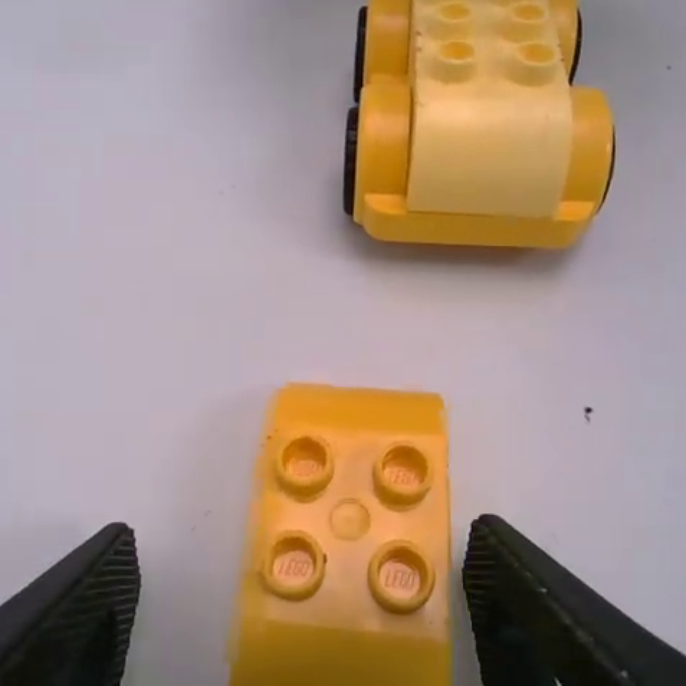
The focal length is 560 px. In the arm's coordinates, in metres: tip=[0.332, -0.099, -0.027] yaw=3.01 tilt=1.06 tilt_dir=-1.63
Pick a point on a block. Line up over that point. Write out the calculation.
Block: at (350, 534)
Spot straight below the gripper: (302, 549)
Gap right in the image ≈ 0.008 m
Gap up in the image ≈ 0.000 m
Image right, in the arm's axes = (cos(yaw), sin(yaw)) = (cos(3.01), sin(3.01)) = (-0.991, 0.131)
Image up, in the arm's axes = (-sin(yaw), cos(yaw)) = (-0.131, -0.991)
Move = gap right × image right + gap up × image up = 0.008 × (-0.991, 0.131) + 0.000 × (-0.131, -0.991) = (-0.008, 0.001) m
Goal = tip + move = (0.332, -0.099) + (-0.008, 0.001) = (0.324, -0.098) m
Distance to move = √((-0.008)² + 0.001²) = 0.008 m
Lined up before moving (within 0.02 m)? 0.008 < 0.02, so yes
